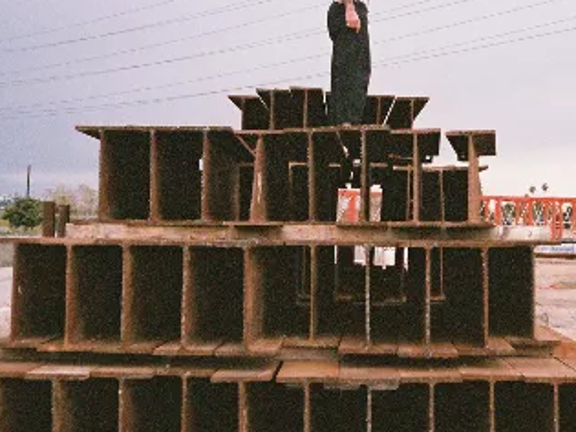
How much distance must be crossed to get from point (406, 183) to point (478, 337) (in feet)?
6.88

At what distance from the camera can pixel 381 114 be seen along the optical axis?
7.20m

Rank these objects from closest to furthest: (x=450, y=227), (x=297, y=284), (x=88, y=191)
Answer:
(x=450, y=227), (x=297, y=284), (x=88, y=191)

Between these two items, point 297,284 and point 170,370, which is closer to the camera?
point 170,370

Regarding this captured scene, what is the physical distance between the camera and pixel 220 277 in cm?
619

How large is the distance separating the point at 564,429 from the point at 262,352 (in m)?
2.35

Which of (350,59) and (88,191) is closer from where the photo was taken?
(350,59)

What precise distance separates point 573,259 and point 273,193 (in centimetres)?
3209

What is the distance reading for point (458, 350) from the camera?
5.31m

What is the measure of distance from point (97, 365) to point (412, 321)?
7.85 feet

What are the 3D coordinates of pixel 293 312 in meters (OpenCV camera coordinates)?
(0.06, 0.81, 7.21)

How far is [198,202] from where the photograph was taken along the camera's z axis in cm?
648

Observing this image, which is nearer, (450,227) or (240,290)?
(450,227)

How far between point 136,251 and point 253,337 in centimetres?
97

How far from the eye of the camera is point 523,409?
6.15 meters

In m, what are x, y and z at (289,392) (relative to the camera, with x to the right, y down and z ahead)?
(0.03, 1.38, 6.72)

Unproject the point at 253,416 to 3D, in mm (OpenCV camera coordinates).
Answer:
(-210, 1278, 5527)

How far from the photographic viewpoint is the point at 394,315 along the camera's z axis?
6.67 m

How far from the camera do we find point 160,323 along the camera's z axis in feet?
20.6

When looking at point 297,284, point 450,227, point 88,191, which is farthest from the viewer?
point 88,191

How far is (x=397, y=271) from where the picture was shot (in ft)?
23.9

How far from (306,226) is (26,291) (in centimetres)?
193

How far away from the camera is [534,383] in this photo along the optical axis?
5.46 metres
